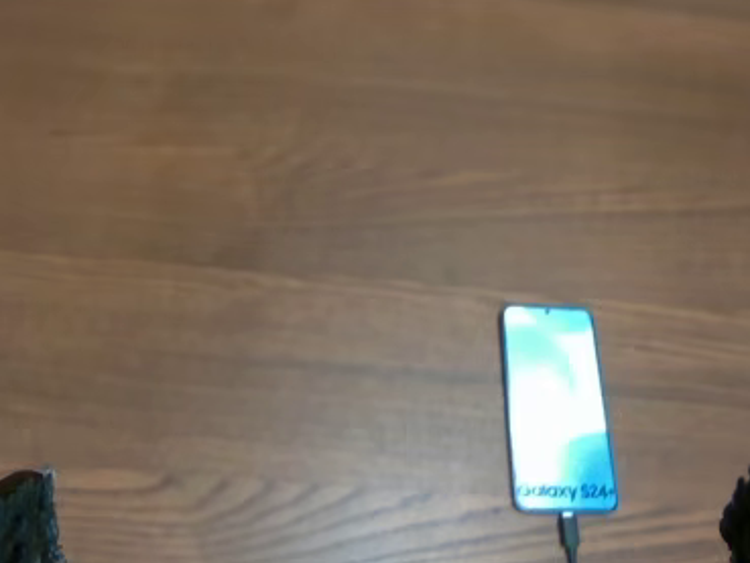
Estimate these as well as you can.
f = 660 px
Question: Is the gap between the fingertips and the phone seen at (557,413) smaller than 9 inches?
Answer: No

